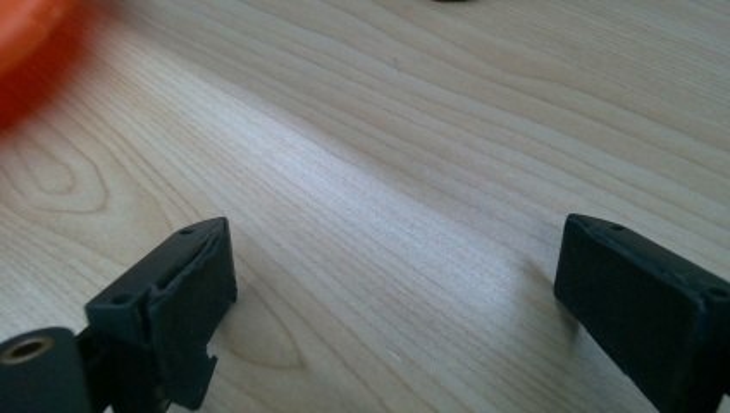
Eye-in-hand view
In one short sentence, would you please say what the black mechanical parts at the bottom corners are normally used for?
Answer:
They are normally used for gripping and holding objects.
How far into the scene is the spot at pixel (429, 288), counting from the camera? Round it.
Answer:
It's about 10 cm away.
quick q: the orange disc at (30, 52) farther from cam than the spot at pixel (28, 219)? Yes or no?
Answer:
yes
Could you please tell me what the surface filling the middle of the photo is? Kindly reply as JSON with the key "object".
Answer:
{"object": "light wood-grain tabletop"}
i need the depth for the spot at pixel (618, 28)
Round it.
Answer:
Roughly 15 cm from the viewpoint.
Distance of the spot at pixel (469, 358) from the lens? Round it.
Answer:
Roughly 9 cm.
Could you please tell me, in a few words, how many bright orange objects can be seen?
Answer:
One orange object
